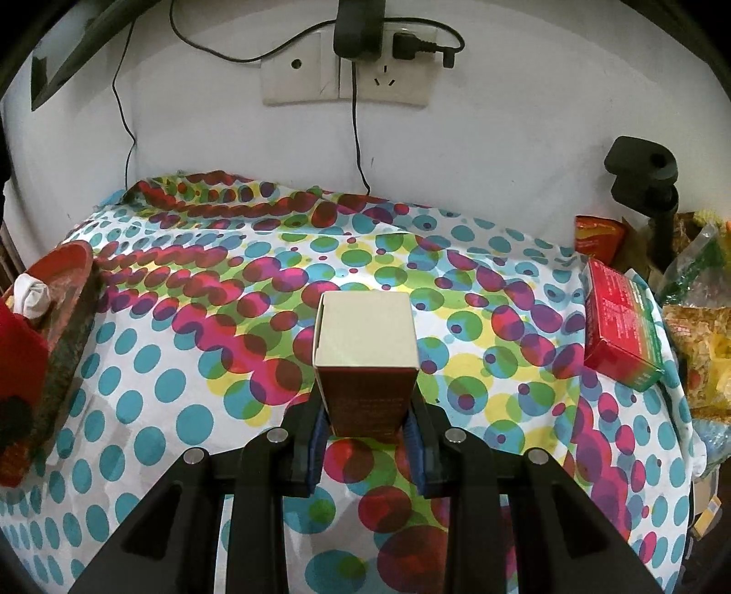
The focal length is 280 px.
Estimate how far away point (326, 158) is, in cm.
26.6
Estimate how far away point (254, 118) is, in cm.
23.9
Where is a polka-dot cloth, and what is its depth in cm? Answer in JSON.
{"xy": [502, 411], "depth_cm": 13.5}
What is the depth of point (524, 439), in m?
0.122
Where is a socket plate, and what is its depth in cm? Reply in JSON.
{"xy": [343, 77], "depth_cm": 19.4}
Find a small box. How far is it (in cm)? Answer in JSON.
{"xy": [365, 357], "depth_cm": 7.3}
